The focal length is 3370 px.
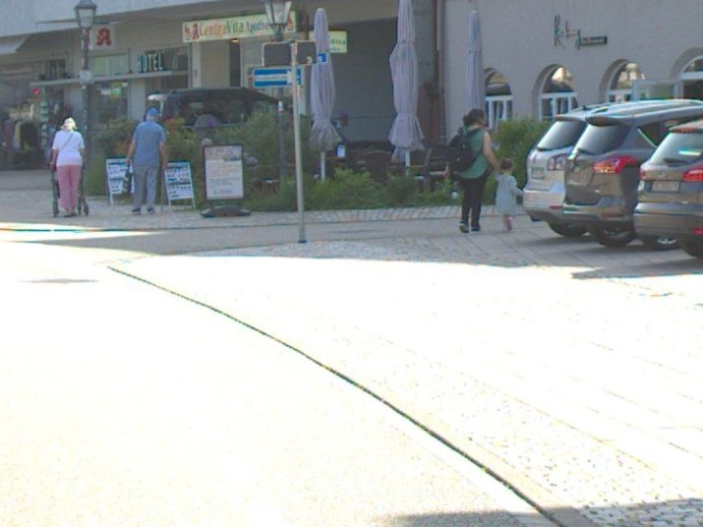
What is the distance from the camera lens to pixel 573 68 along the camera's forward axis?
67.5m

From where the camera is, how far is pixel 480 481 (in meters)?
15.6

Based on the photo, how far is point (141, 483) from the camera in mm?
15373

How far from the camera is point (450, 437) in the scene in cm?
1794

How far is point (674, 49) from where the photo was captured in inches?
2533

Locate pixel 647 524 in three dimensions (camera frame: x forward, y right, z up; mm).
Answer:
(13748, 1206, -1058)

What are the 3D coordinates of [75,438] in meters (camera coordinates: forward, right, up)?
(17.48, -1.43, -0.90)

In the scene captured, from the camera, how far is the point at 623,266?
114 ft

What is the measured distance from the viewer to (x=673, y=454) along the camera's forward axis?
1654 centimetres

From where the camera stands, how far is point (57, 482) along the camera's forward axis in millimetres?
15254

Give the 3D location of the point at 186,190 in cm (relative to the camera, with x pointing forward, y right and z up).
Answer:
(5573, -273, 120)

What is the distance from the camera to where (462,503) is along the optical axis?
14.6m
